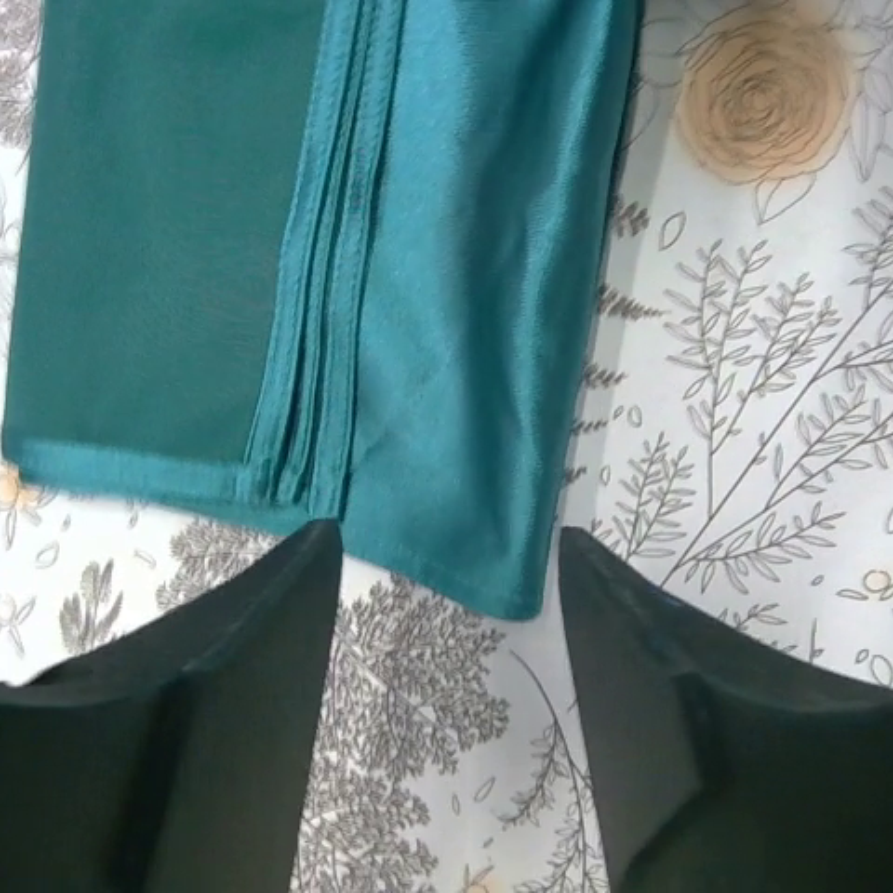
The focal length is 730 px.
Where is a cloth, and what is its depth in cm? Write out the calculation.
Position in the image: (313, 233)
Edges: (23, 231), (590, 312)
Apparent span = sqrt((590 - 23)**2 + (312 - 231)**2) = 573 px
Physical span ~ 15.7 cm
Depth = focal length * physical span / apparent span = 730 * 15.7 / 573 = 20.0 cm
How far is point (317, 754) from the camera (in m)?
0.210
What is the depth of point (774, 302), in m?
0.176
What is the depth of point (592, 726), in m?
0.117
